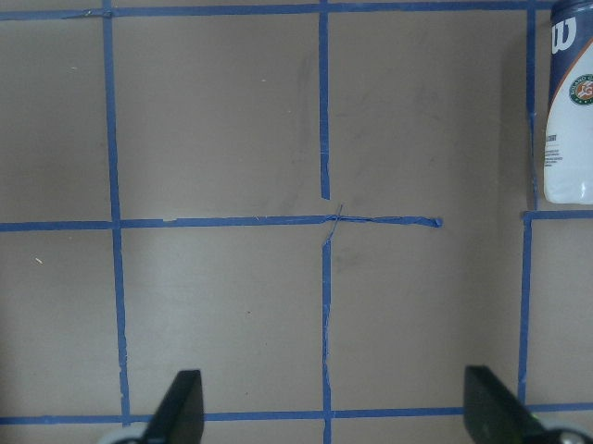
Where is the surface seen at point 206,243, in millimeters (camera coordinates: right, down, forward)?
(-107, 24, 506)

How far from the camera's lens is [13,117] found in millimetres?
487

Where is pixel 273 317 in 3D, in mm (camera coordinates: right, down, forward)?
(-28, 113, 516)

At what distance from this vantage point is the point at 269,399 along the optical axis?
0.53 metres

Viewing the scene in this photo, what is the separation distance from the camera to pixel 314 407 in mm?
529

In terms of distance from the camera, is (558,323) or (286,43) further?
(558,323)

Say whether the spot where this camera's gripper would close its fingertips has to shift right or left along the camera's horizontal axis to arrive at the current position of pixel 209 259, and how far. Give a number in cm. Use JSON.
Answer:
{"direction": "left", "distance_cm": 11.6}

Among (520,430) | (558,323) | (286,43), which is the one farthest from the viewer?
(558,323)

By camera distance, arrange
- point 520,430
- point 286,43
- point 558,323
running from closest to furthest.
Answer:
point 520,430 → point 286,43 → point 558,323

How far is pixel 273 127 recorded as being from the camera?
1.617 ft

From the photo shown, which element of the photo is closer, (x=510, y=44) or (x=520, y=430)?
(x=520, y=430)

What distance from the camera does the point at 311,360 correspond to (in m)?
0.52

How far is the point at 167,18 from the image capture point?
47.9cm

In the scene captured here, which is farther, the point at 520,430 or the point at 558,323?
the point at 558,323

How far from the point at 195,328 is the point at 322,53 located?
1.164 ft

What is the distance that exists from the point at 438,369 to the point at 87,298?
432 mm

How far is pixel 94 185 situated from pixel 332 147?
0.914ft

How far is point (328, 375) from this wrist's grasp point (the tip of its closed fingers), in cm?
38.7

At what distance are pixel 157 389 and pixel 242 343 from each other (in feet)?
0.39

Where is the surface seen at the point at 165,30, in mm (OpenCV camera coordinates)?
(-148, -217, 480)

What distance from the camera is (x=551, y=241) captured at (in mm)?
511

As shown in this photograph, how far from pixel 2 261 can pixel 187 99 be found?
0.29 meters

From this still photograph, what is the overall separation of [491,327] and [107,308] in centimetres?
46.2

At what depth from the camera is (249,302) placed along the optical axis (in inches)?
20.24

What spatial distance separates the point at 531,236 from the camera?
0.51 m

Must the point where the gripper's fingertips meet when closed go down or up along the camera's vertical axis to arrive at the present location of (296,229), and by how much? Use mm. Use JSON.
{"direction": "up", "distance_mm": 50}

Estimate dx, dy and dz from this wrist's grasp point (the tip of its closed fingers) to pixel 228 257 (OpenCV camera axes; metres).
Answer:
(-0.094, -0.017, 0.347)
